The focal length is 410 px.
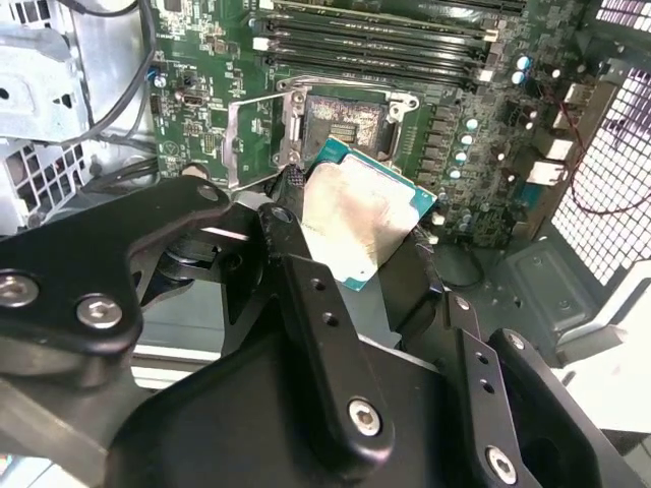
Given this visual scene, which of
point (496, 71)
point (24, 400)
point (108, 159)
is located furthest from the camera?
point (108, 159)

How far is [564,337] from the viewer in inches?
9.44

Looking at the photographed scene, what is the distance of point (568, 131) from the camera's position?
282mm

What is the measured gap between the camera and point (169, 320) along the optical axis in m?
0.255

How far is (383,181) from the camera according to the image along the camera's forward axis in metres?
0.137

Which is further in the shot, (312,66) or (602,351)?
(312,66)

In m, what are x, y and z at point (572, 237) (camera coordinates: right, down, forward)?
(0.172, -0.003, 0.277)

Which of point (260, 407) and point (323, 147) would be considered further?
point (323, 147)

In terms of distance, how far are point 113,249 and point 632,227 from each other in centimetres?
26.3

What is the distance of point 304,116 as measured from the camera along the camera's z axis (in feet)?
0.961

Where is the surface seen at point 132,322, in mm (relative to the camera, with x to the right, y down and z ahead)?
(-29, 12, 62)

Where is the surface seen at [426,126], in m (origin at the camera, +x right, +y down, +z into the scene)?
(0.077, -0.086, 0.300)

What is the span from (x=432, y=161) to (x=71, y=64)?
0.241 metres

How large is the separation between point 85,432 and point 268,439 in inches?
0.97

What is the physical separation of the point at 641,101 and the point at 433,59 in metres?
0.124

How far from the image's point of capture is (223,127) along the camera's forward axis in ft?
0.999

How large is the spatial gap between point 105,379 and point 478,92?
276 mm

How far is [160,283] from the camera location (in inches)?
3.83

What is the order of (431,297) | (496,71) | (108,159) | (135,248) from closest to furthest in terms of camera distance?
(135,248), (431,297), (496,71), (108,159)

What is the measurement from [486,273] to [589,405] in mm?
117

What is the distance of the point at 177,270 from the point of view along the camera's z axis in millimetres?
99

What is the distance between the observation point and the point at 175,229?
0.287ft

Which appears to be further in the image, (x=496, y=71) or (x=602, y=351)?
(x=496, y=71)
